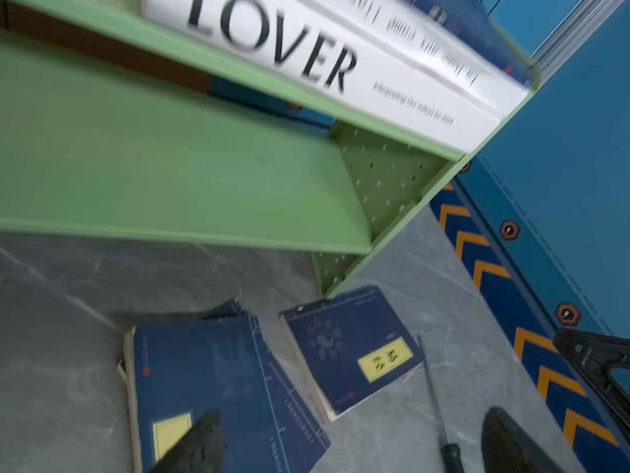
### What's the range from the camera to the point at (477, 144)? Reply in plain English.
The point at (477, 144) lies at roughly 11.5 in from the camera.

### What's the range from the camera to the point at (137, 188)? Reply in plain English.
The point at (137, 188) lies at roughly 11.9 in from the camera.

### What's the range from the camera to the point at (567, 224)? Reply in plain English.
The point at (567, 224) lies at roughly 24.6 in from the camera.

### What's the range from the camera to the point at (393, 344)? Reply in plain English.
The point at (393, 344) lies at roughly 19.2 in from the camera.

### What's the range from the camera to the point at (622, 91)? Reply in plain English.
The point at (622, 91) lies at roughly 21.7 in from the camera.

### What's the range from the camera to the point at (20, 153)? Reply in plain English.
The point at (20, 153) lies at roughly 10.8 in from the camera.

